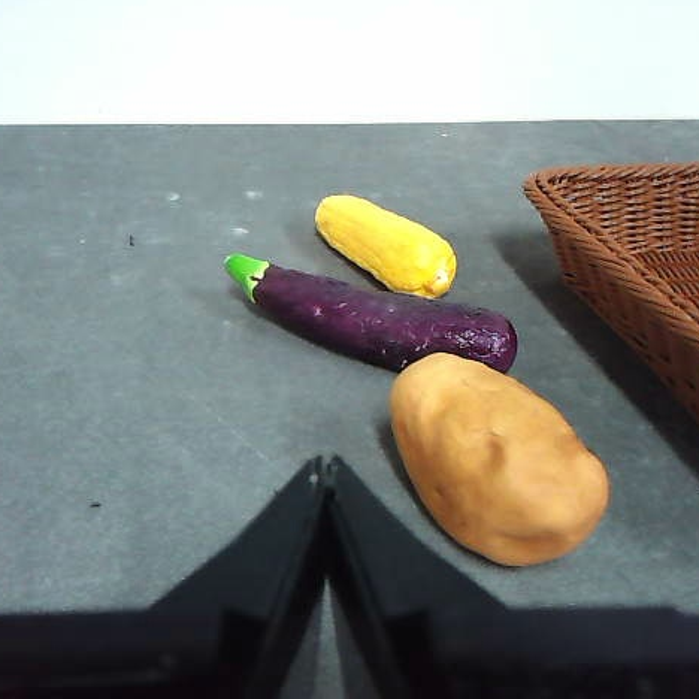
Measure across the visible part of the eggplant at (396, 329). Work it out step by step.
Actual span: about 15.1 cm
Edge pixels: (247, 296), (514, 356)
Span in the image = sqrt((514 - 247)^2 + (356 - 296)^2) = 274 px
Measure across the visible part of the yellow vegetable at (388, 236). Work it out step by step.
Actual span: about 4.3 cm
Edge pixels: (371, 272), (399, 215)
Span in the image = sqrt((399 - 371)^2 + (272 - 215)^2) = 64 px
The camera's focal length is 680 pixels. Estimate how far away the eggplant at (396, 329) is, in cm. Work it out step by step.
Distance = focal length * actual span / span in the image = 680 * 15.1 / 274 = 37.5 cm
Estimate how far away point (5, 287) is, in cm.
41.3
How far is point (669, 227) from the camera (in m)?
0.478
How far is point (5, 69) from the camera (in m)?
0.650
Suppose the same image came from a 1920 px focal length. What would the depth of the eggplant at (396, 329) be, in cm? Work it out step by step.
Distance = focal length * actual span / span in the image = 1920 * 15.1 / 274 = 105.8 cm
